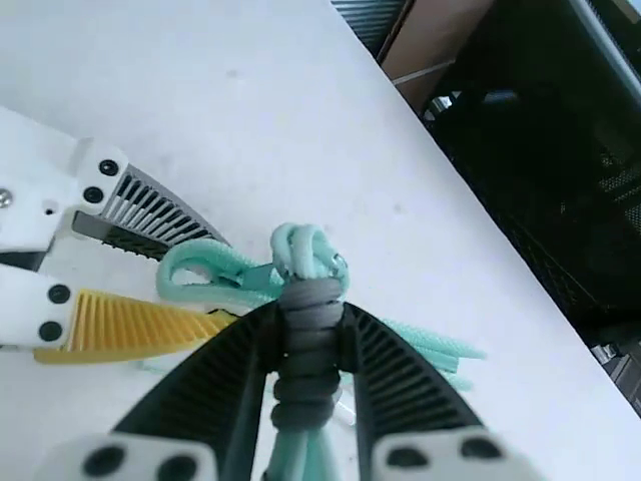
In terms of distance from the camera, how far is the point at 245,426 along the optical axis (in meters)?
0.093

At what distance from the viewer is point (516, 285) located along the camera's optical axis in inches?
19.94

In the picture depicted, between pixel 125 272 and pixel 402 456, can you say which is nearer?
pixel 402 456

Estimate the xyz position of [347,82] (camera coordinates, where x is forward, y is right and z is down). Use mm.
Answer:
(529, 17, -185)

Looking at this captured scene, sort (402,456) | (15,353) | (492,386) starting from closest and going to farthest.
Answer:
(402,456) < (15,353) < (492,386)

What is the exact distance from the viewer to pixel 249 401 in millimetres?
98

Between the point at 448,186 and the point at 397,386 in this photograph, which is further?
the point at 448,186

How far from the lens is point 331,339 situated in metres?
0.124

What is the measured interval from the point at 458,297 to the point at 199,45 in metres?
0.365

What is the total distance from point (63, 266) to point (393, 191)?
12.29 inches

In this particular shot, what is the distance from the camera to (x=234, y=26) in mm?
489

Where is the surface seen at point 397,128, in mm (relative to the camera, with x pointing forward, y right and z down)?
(532, 76, -132)

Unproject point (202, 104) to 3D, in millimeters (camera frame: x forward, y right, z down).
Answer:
(426, -122, -128)

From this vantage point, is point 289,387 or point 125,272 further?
point 125,272

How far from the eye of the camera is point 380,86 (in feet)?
1.812

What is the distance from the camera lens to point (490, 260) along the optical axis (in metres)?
0.505

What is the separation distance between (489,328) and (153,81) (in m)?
0.403

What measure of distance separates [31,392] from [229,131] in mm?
261

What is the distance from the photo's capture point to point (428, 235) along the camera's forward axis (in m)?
0.481

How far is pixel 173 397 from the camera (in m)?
0.093

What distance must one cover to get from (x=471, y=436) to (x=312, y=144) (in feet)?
1.350

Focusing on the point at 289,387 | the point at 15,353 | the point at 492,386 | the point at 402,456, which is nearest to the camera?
the point at 402,456

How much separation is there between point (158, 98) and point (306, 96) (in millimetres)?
155
